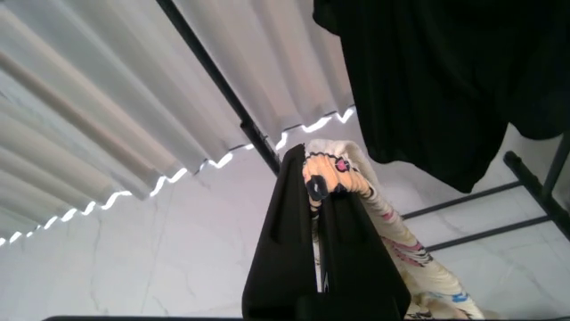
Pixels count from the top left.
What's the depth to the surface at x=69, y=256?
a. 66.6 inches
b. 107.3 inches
a. 66.6 inches
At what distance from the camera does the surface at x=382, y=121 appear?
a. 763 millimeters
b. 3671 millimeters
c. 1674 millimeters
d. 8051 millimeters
a. 763 millimeters
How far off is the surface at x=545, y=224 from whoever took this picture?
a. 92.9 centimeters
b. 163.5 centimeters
a. 92.9 centimeters
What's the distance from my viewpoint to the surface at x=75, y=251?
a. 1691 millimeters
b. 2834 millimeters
a. 1691 millimeters
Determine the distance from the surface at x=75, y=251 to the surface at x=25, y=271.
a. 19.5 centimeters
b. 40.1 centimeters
b. 40.1 centimeters
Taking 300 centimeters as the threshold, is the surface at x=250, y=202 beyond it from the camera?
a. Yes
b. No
b. No
